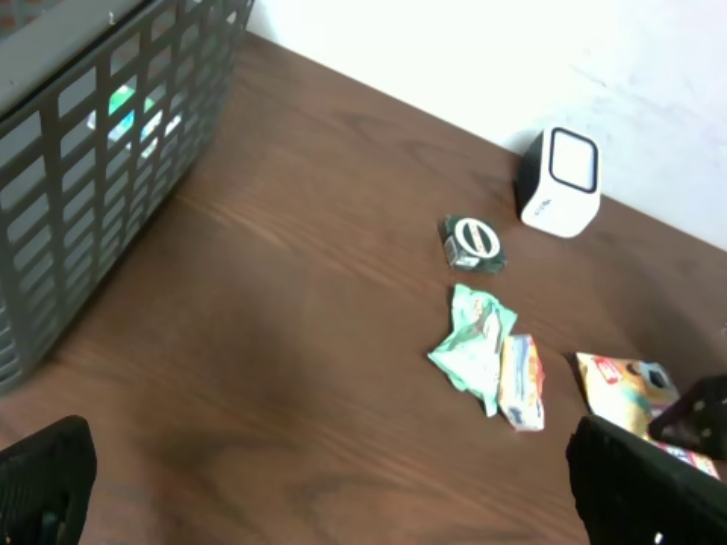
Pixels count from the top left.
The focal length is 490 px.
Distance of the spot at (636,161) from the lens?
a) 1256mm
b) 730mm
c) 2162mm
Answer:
b
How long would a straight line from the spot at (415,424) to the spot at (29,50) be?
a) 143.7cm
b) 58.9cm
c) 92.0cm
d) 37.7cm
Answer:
d
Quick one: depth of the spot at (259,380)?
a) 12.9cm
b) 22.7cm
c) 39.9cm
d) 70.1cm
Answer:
c
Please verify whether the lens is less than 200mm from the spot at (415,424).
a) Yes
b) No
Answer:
b
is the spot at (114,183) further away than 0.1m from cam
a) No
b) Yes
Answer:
b
